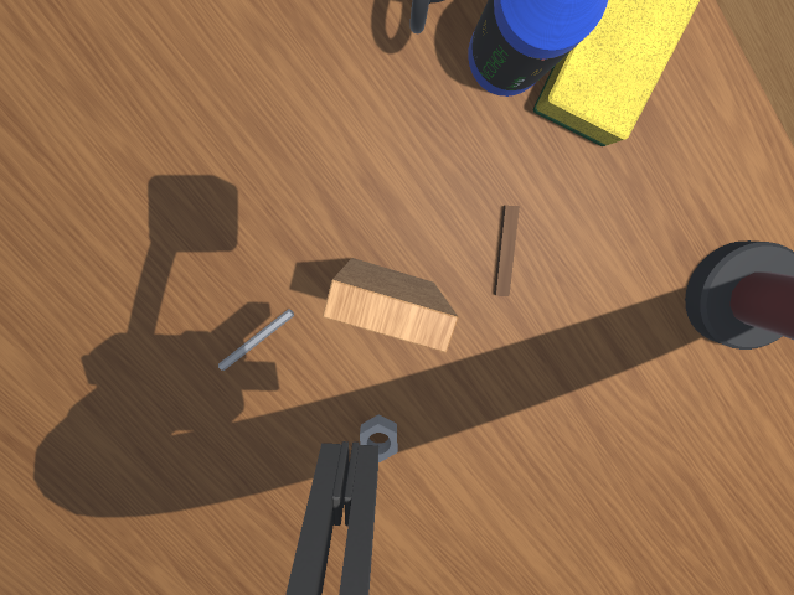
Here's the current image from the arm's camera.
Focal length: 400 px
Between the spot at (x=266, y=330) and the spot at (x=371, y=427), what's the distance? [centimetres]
12.2 cm

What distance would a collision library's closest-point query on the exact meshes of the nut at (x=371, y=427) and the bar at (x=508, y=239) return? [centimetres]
14.4 cm

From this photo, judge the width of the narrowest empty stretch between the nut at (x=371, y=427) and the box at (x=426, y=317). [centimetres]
10.7 cm

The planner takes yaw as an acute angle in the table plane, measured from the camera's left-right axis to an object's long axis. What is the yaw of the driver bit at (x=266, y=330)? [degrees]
38 degrees

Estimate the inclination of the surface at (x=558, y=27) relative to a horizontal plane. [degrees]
55 degrees

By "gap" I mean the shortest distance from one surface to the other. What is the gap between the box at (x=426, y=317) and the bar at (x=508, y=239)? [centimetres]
5.2 cm

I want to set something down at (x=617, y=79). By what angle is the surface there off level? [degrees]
0 degrees

